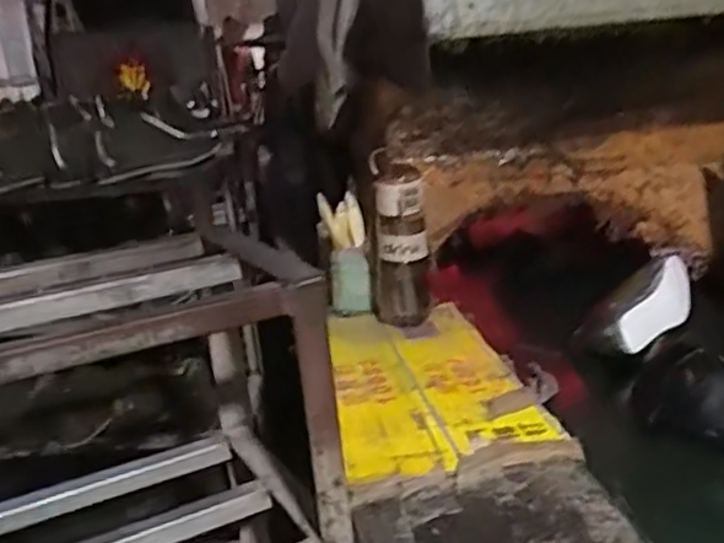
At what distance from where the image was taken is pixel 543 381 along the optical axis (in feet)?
2.855

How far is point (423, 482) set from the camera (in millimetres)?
672

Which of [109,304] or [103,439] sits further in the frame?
[103,439]

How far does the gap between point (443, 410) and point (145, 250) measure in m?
0.354

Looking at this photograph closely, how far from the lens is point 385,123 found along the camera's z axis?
1.053 meters

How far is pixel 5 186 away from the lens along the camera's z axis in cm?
115.9

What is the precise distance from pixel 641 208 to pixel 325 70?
52.2 centimetres

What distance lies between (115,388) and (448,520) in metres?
0.824

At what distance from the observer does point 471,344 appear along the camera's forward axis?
95.3cm

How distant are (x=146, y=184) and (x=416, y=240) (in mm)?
455

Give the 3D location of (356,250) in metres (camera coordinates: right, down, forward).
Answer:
(-0.008, -0.032, 1.101)

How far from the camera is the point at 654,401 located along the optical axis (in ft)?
2.454

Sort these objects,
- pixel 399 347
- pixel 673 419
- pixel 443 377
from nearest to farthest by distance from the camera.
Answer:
1. pixel 673 419
2. pixel 443 377
3. pixel 399 347

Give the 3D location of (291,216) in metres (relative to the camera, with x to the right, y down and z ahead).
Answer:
(-0.137, -0.106, 1.435)

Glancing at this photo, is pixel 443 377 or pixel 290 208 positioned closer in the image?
pixel 443 377

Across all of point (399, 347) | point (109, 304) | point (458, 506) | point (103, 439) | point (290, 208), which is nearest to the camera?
point (109, 304)

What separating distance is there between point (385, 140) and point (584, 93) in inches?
10.94

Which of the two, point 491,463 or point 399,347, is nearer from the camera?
point 491,463

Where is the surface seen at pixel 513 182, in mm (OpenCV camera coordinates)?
(224, -132, 1096)

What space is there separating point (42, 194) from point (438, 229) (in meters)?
0.623

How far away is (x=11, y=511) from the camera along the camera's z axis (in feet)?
2.152

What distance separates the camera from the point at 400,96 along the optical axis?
1.041 metres

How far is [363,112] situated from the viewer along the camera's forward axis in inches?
43.36
